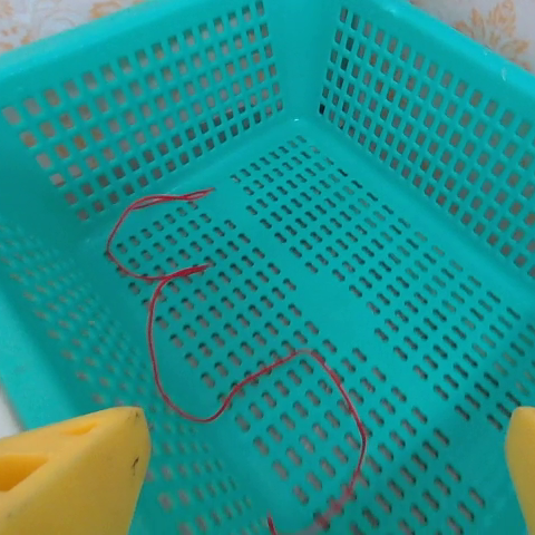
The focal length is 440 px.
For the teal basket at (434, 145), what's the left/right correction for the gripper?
It's 6.8 cm to the right.
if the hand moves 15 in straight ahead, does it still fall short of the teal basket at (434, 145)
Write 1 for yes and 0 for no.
0
